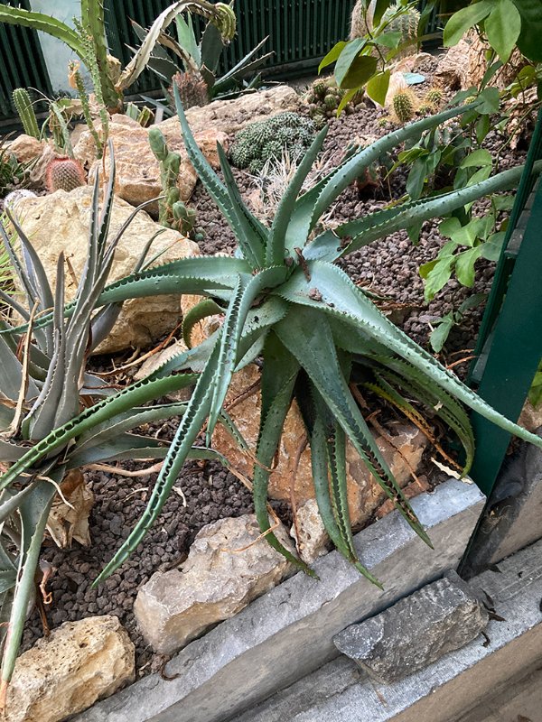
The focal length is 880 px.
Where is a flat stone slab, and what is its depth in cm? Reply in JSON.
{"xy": [415, 631], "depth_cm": 142.3}
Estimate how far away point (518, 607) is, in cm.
155.4
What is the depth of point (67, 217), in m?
1.647
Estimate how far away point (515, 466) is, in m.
1.485
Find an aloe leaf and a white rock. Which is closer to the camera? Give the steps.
Aloe leaf: pixel (170, 463), depth ~ 103.6 cm
White rock: pixel (71, 238), depth ~ 163.1 cm
Comparison: 103.6 < 163.1
Closer: aloe leaf
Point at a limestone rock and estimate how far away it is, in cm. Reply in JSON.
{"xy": [303, 474], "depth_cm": 136.6}
